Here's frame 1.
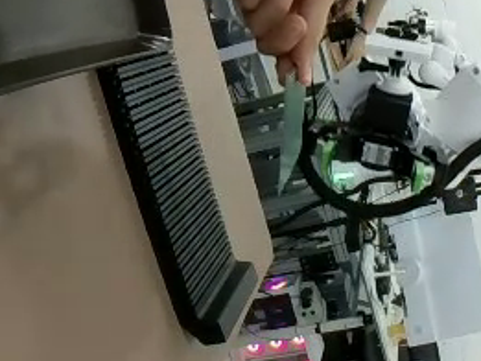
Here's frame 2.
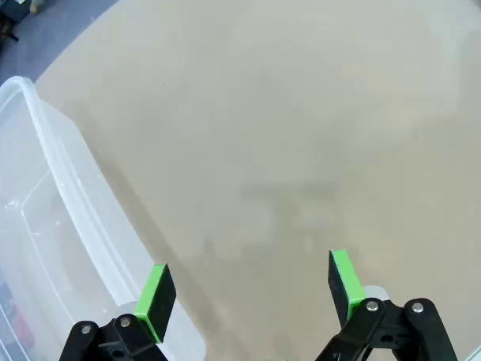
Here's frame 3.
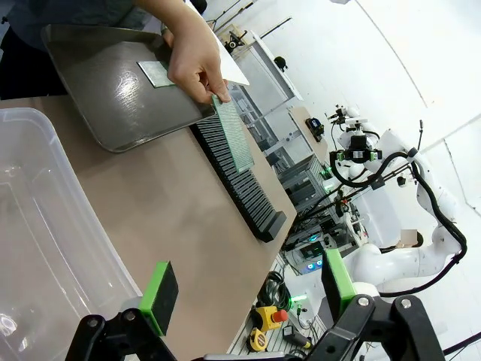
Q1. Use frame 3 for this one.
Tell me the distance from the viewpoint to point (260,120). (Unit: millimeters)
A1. Roughly 3911 millimeters.

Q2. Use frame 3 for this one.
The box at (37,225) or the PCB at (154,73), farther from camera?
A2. The PCB sits farther back.

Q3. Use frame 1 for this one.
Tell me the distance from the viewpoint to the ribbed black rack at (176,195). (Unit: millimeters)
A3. It's roughly 778 millimeters from the lens.

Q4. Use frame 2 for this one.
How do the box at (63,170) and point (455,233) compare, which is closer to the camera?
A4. The closer one is the box at (63,170).

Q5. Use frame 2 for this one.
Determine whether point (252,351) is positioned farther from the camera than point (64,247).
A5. no

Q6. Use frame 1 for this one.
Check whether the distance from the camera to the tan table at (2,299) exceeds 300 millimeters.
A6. yes

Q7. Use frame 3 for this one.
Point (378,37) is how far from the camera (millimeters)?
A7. I'd say 3311 millimeters.

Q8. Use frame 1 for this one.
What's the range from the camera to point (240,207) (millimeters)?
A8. Looks like 1043 millimeters.

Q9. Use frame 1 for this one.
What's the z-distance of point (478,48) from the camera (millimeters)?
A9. I'd say 3982 millimeters.

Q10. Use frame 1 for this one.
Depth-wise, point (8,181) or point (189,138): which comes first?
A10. Point (8,181) is nearer.

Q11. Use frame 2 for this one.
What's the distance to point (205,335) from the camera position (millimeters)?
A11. Approximately 243 millimeters.

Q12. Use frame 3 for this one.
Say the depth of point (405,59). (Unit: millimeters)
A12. It's 3264 millimeters away.

